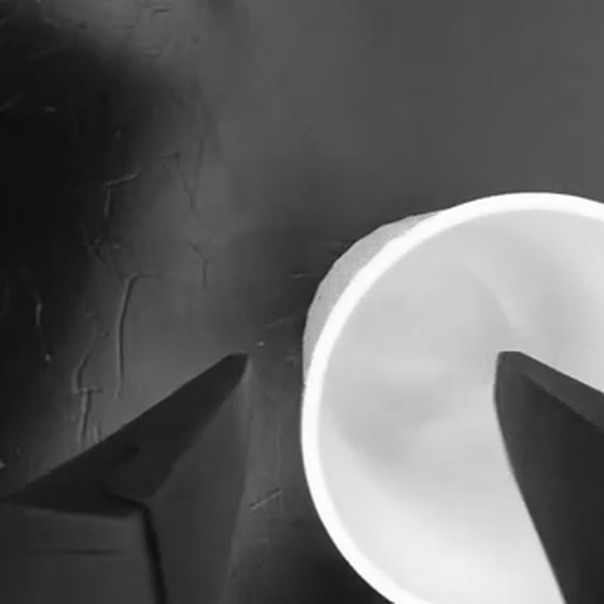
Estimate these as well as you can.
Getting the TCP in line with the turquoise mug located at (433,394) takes 1.0 inches to the right and 1.9 inches down.
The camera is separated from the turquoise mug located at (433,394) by 7.9 inches.
